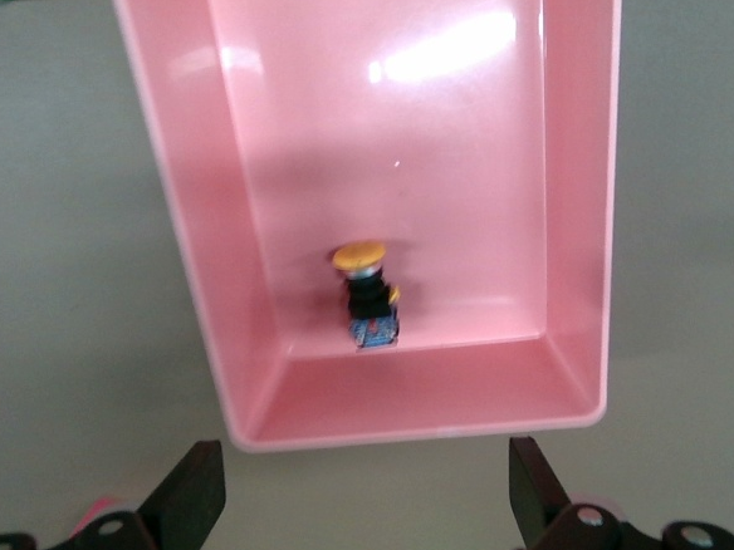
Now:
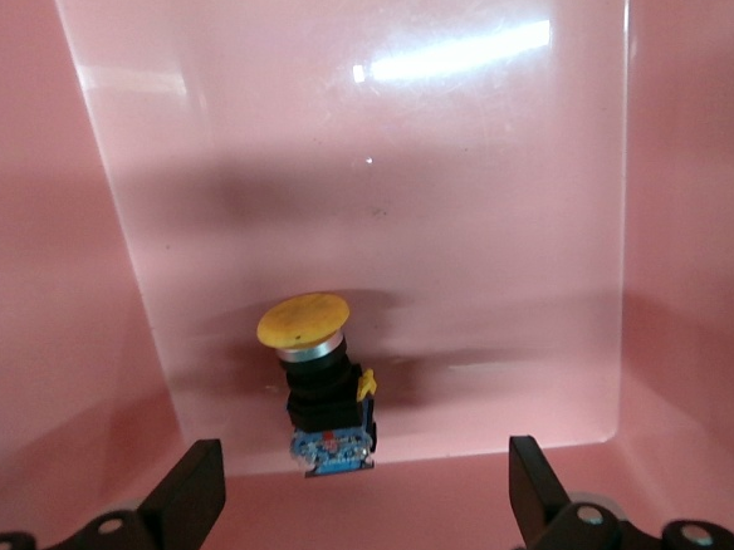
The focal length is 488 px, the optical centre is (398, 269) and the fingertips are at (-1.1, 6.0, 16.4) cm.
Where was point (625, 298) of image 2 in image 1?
[547, 245]
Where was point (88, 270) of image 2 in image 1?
[235, 220]
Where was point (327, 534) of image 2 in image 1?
[371, 380]
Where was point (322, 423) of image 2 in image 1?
[369, 314]
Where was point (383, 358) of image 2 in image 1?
[404, 281]
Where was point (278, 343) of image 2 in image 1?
[347, 265]
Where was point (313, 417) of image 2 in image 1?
[364, 309]
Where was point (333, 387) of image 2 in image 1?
[375, 294]
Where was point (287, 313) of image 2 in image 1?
[350, 249]
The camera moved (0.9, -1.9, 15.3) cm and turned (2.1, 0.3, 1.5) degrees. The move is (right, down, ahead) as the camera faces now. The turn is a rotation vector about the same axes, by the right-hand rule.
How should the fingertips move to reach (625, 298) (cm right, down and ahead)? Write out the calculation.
In image 1: (547, 245)
Lens distortion: small
Corrected for the turn = (547, 245) rotated by (-2.1, -0.3, -1.5) degrees = (544, 259)
Shift in x = 544 - 625 = -81 px
Pixels from centre = 544 - 398 = 146 px
Depth = (focal length * move right - pixels from centre * move ahead) / shift = (488 * 0.9 - 146 * 15.3) / (-81) = (439.2 - 2233.8) / (-81) = -1794.6 / (-81) = 22.2 cm
Right of the camera = (x - centre x) * depth / focal length = (625 - 398) * 22.2 / 488 = 10.3 cm
Down from the camera = (y - centre y) * depth / focal length = (298 - 269) * 22.2 / 488 = 1.3 cm
Offset = (right, down, depth) - fingertips = (10.3, 1.3, 22.2) - (-1.1, 6.0, 16.4) = (11.4, -4.7, 5.8) cm
Is that point where the fingertips would close? no
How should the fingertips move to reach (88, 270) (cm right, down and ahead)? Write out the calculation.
In image 1: (235, 220)
Lens distortion: small
Corrected for the turn = (235, 220) rotated by (-2.1, -0.3, -1.5) degrees = (232, 242)
Shift in x = 232 - 88 = 144 px
Pixels from centre = 232 - 398 = -166 px
Depth = (focal length * move right - pixels from centre * move ahead) / shift = (488 * 0.9 - (-166) * 15.3) / 144 = (439.2 - (-2539.8)) / 144 = 2979 / 144 = 20.7 cm
Right of the camera: about -13.3 cm
Down from the camera: about 0.0 cm
Offset = (right, down, depth) - fingertips = (-13.3, 0.0, 20.7) - (-1.1, 6.0, 16.4) = (-12.2, -6.0, 4.3) cm
Is that point where the fingertips would close? no
